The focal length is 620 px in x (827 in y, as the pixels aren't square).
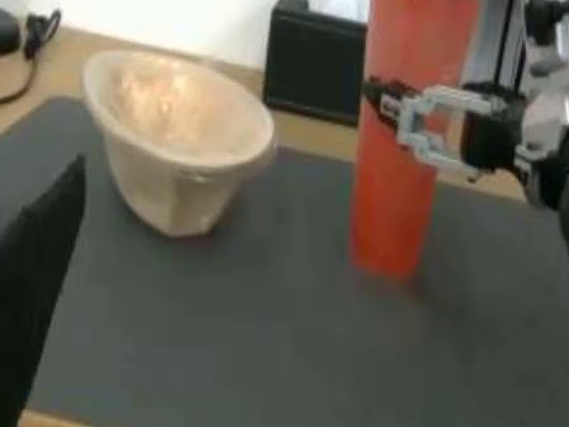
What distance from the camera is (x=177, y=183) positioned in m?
0.434

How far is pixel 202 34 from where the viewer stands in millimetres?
934

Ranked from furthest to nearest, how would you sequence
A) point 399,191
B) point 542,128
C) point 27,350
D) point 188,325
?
point 399,191 → point 188,325 → point 542,128 → point 27,350

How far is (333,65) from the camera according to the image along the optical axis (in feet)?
2.480

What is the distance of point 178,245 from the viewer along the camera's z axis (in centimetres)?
47.2

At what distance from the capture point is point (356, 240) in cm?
49.5

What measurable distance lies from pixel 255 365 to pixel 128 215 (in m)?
0.171

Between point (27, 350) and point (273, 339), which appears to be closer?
point (27, 350)

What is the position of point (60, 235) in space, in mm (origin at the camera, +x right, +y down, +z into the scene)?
(-43, 3, 118)

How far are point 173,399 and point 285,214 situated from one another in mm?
223

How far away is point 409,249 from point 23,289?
0.403 m

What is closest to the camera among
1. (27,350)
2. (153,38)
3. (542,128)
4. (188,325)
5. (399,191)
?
(27,350)

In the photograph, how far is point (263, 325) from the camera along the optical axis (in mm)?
411

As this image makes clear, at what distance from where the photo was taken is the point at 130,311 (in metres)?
0.398

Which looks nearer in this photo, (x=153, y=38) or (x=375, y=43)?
(x=375, y=43)

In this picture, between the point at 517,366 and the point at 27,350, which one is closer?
the point at 27,350

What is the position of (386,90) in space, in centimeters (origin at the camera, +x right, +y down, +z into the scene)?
(6.8, -6.2, 41.7)

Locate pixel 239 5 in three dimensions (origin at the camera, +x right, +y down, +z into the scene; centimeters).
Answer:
(-6.8, -23.2, 91.6)

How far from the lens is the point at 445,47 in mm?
412

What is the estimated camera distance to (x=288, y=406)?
35.5cm

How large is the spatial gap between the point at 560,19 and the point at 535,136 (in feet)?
0.165

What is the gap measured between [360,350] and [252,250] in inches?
4.60

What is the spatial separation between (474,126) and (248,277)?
17.9cm
